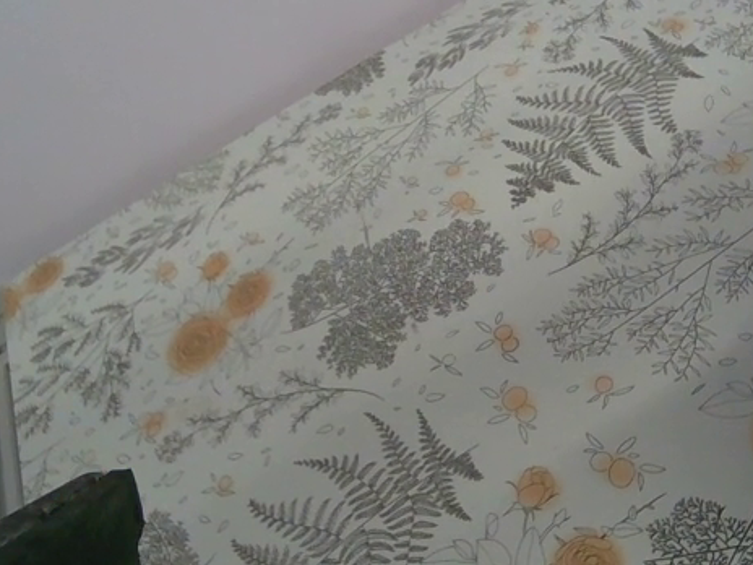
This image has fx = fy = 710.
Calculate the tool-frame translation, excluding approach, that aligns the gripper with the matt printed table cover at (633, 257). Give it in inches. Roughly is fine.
Right by 3 in; down by 3 in.
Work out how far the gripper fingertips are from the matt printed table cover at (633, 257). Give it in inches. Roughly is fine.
Approximately 11 in.
